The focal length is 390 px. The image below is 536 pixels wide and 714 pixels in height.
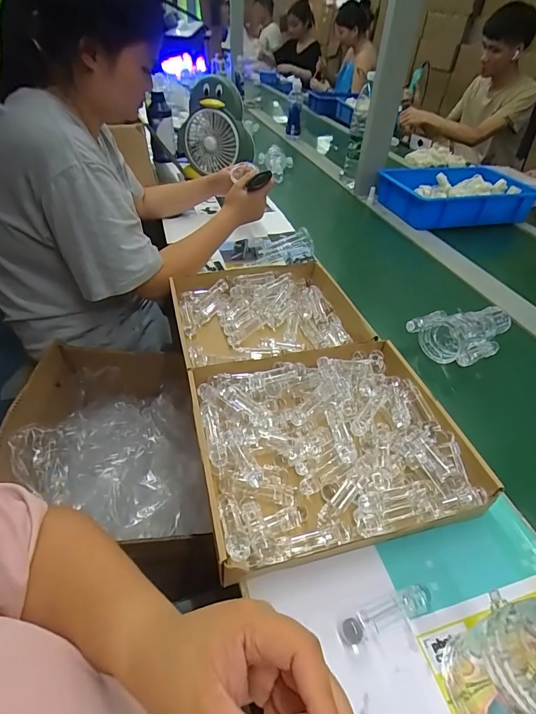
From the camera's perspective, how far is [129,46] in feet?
1.937

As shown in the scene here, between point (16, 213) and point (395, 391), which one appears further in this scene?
point (16, 213)

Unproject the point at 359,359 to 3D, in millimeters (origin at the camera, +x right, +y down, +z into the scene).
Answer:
(142, 4, 601)

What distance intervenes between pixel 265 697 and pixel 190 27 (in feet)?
3.228

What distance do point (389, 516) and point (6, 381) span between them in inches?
66.93

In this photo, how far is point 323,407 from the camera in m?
0.554

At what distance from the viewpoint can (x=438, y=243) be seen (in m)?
1.046

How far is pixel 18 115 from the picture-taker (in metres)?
0.638

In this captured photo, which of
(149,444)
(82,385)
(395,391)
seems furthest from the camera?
(82,385)

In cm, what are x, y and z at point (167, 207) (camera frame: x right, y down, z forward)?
(-27.0, -40.2, 105.4)

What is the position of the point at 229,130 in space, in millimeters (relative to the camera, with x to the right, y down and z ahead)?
(-120, -709, 1221)

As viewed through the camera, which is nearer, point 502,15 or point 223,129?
point 223,129

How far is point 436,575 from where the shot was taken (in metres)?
0.413

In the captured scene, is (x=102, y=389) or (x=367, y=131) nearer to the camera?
(x=102, y=389)

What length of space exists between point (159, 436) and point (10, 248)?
0.445m

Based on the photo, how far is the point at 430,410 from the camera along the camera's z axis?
1.715 feet

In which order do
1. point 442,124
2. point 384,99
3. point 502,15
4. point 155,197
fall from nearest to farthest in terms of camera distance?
point 155,197 → point 384,99 → point 502,15 → point 442,124

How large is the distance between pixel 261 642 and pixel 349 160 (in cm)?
141.8

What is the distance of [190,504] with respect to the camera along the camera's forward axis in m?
0.706

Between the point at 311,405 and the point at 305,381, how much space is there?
36mm

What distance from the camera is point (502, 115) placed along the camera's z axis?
1769 mm

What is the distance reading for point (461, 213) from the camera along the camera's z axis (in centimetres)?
111.1

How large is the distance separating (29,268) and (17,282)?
0.167 ft
